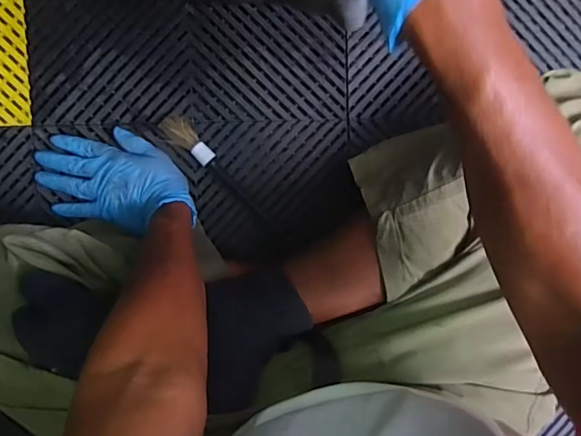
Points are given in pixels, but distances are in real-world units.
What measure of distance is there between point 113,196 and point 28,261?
0.428 feet

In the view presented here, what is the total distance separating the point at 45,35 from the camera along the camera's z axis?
56.7cm

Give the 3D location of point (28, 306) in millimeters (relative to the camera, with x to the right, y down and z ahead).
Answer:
(-250, 85, 441)

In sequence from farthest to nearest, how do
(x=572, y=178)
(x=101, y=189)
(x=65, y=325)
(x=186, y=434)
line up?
(x=101, y=189), (x=65, y=325), (x=186, y=434), (x=572, y=178)

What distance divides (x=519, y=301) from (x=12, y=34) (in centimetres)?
62.1

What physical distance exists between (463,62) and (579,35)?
0.488 meters

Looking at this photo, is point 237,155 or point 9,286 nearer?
point 9,286

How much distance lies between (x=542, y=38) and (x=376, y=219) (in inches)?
14.46

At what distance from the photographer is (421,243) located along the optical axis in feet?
1.545

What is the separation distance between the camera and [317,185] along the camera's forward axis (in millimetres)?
598

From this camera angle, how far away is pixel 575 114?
0.447 metres

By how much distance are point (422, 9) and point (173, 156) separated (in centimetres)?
40.2

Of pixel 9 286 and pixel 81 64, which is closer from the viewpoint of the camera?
pixel 9 286

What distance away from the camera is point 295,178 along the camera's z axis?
1.964 feet

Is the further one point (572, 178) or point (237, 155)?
point (237, 155)

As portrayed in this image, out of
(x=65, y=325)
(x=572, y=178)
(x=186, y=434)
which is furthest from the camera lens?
(x=65, y=325)

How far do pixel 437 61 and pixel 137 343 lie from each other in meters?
0.274

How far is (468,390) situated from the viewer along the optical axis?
1.542 ft

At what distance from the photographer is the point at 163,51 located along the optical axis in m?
0.576

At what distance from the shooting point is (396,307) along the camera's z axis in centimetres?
49.5

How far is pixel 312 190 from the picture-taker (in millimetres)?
598

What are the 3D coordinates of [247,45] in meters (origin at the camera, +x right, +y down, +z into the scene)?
(-0.054, -0.218, 0.583)

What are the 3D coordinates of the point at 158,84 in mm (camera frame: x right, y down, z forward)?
(-165, -167, 578)
